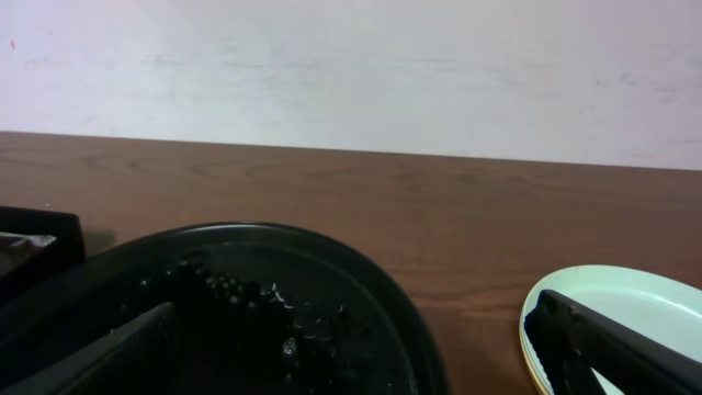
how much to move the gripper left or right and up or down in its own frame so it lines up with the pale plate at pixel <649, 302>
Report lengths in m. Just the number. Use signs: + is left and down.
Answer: [-0.255, 0.135]
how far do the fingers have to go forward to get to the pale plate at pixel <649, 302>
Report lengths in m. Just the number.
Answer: 0.165
